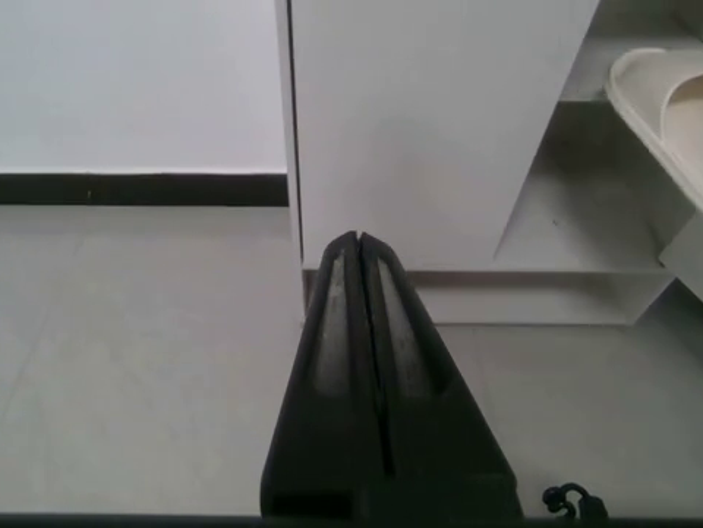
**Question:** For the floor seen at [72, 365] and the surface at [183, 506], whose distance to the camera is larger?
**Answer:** The floor seen at [72, 365]

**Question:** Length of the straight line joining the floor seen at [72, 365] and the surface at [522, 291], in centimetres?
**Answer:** 69.7 cm

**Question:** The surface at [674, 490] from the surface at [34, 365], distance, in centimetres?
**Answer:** 89.2 cm

